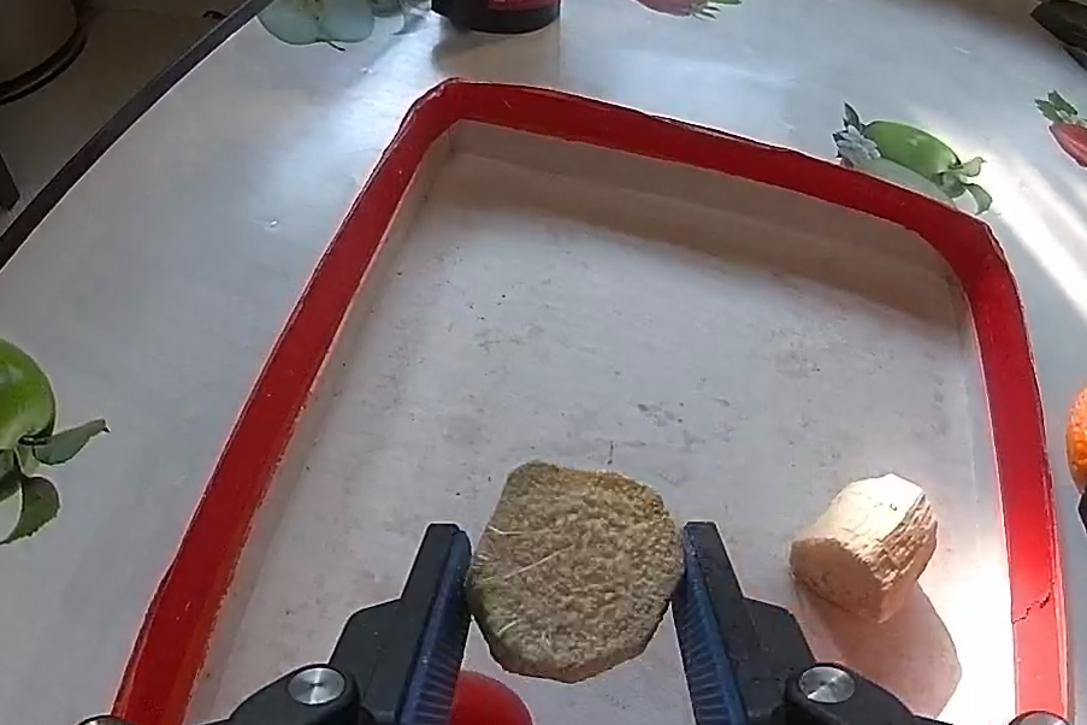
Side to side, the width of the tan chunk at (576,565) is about 3 centimeters.
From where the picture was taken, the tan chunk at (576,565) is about 10 centimeters away.
